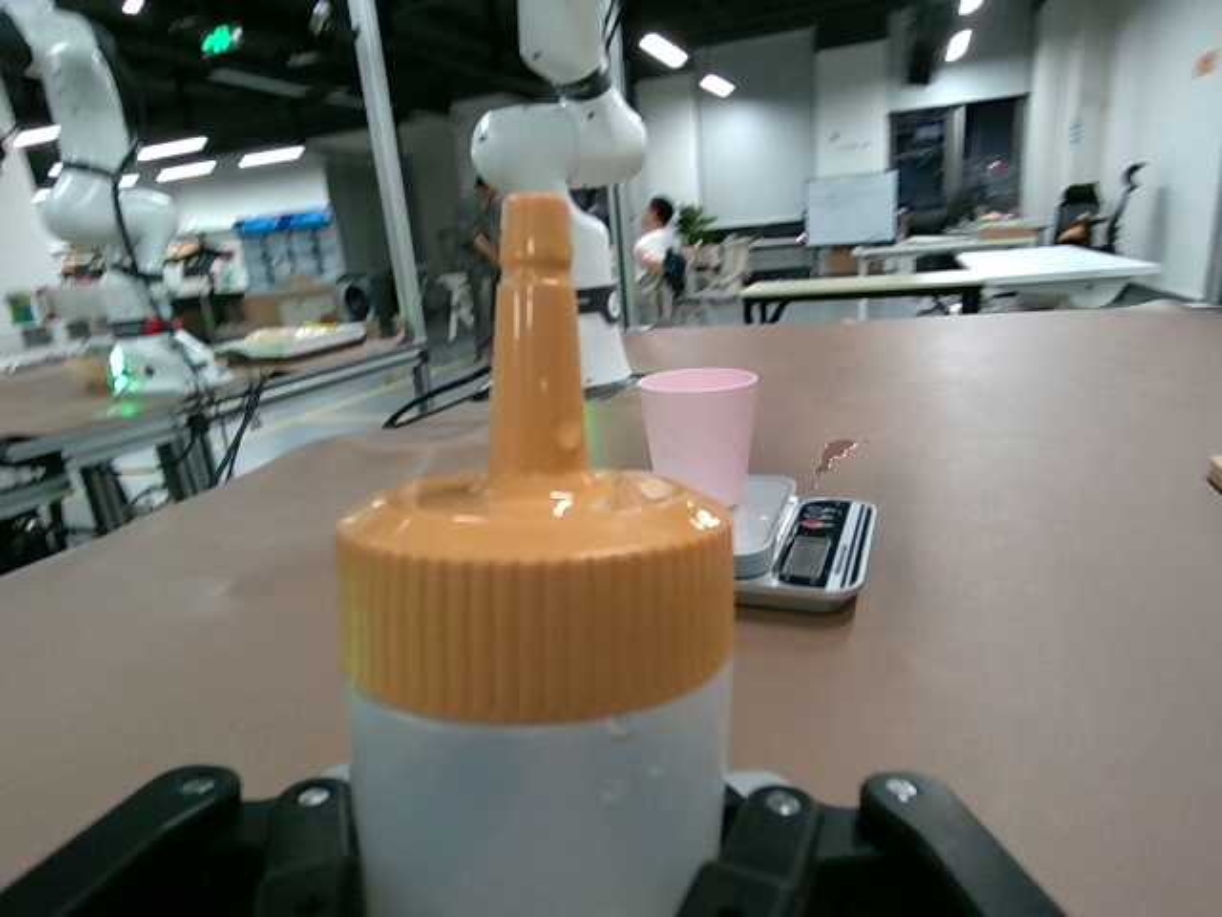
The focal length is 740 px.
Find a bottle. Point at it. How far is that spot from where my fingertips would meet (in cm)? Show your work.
Where the fingertips would meet: pixel (566, 730), depth ~ 16.4 cm
Bottle: pixel (537, 606), depth ~ 7.5 cm
Ahead = object depth - fingertip depth = 7.5 - 16.4 = -8.9 cm
Right of the fingertips ~ 0.3 cm
Down from the fingertips ~ -4.5 cm
Straight-line distance = sqrt(ahead**2 + right**2 + down**2) = sqrt((-8.9)**2 + 0.3**2 + (-4.5)**2) = 10.0 cm
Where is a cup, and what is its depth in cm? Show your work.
Position in the image: (697, 411)
Edges: (646, 430), (751, 438)
Apparent size = sqrt((751 - 646)**2 + (438 - 430)**2) = 105 px
Real size ~ 6.7 cm
Depth = focal length * real size / apparent size = 740 * 6.7 / 105 = 47.2 cm
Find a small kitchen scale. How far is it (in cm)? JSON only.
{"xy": [799, 545], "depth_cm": 46.0}
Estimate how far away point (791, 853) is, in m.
0.099
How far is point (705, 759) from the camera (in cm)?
8.8
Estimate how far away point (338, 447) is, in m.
0.891
